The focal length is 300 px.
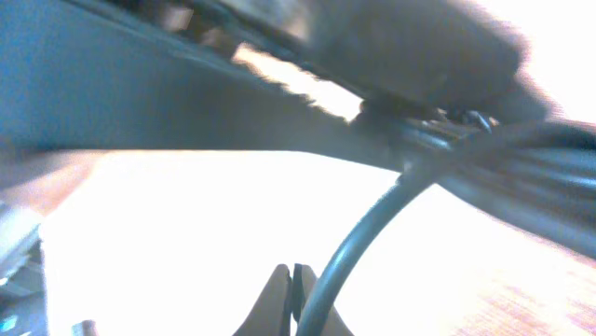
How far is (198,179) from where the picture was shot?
41.9 cm

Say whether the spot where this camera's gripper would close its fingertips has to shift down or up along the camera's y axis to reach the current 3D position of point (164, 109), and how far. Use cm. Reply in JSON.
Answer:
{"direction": "up", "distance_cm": 4.3}

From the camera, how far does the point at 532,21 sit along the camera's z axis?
0.921 ft

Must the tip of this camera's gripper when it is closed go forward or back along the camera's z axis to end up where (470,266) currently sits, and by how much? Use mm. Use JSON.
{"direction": "forward", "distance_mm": 100}

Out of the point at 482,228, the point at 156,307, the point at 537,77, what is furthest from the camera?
the point at 156,307

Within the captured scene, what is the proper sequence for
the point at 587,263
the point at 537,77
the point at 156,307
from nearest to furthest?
the point at 587,263 → the point at 537,77 → the point at 156,307

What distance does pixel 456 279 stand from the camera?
0.640 feet

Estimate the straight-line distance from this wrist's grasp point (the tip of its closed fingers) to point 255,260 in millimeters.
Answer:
204

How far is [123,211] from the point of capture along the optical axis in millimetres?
479

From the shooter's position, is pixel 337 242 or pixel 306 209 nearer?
pixel 337 242

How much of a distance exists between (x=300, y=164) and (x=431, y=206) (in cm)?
14.5

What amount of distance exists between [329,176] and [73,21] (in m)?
0.27

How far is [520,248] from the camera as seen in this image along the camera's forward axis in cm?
18.7

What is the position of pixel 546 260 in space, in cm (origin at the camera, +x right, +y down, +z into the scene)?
(14.9, 5.5, 17.7)

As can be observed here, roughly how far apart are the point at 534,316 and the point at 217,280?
0.820 ft

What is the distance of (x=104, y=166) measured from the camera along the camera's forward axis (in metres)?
0.63

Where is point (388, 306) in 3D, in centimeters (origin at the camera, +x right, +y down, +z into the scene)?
(6.4, 9.6, 20.7)

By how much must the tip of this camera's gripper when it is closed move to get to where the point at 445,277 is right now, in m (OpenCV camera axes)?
(0.100, 0.038, 0.104)

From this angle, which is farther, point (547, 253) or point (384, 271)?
point (384, 271)

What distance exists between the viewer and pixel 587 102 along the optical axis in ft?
0.71

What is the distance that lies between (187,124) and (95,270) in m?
0.49

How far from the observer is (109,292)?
0.38m

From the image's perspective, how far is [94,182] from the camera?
2.012ft

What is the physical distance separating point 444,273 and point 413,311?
32 mm

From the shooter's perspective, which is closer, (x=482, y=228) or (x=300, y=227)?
(x=482, y=228)

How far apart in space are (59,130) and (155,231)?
0.41 m

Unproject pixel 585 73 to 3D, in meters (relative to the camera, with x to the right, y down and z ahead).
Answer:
(0.221, -0.071, 0.228)
